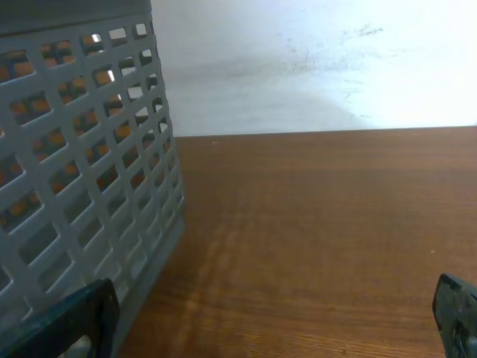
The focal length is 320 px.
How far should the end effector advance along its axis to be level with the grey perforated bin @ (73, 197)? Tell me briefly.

About 10.9 cm, forward only.

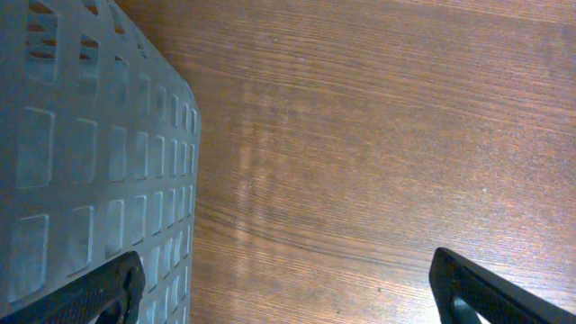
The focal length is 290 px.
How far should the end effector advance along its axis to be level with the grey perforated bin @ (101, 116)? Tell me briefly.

About 5.3 cm, forward only.

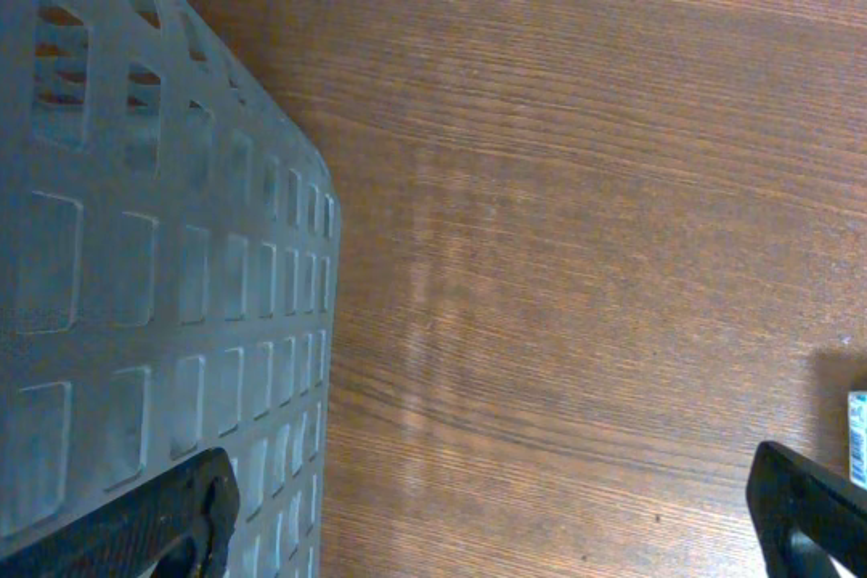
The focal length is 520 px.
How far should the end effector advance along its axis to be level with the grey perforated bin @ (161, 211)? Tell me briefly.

About 6.2 cm, forward only.

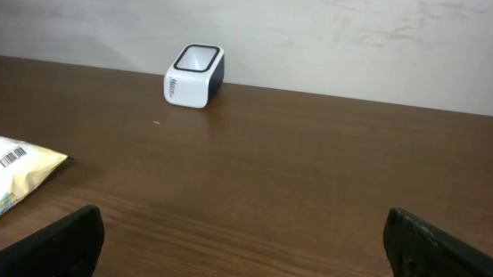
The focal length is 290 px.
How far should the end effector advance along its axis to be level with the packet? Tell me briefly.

About 19.1 cm, forward only.

